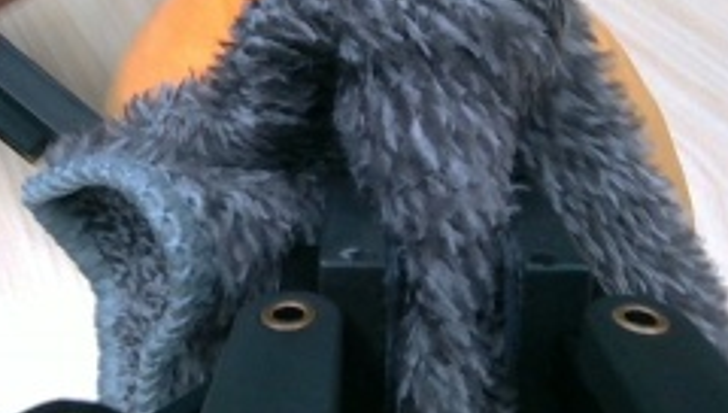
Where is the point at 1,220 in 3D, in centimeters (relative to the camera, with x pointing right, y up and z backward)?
(-12.9, -0.5, -23.5)

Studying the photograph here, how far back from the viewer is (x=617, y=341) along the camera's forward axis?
66 mm

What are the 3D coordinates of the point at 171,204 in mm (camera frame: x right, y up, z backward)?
(-25, 0, -85)

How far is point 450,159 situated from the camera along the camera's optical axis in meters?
0.079

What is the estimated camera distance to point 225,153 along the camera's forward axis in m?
0.089

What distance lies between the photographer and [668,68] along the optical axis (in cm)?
25.9

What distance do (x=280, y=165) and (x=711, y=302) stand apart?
0.064 meters

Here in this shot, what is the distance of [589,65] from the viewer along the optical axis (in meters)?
0.091

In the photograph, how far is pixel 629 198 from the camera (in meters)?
0.094

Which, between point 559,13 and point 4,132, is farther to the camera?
point 4,132

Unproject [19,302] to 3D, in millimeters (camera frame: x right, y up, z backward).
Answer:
(-113, -31, -217)

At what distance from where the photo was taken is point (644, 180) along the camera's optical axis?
95mm

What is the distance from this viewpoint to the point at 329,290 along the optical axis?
7.3 centimetres

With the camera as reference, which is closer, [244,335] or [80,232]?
[244,335]

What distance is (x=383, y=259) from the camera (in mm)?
74

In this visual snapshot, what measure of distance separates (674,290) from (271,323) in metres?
0.060

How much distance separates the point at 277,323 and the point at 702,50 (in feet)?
0.834

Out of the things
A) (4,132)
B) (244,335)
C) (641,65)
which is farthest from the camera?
(641,65)

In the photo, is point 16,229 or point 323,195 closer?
point 323,195

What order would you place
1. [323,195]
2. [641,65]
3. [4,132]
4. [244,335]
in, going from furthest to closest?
[641,65]
[4,132]
[323,195]
[244,335]

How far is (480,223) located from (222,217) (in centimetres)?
3.3

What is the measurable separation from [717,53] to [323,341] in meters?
0.257

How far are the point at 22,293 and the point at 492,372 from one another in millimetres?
190
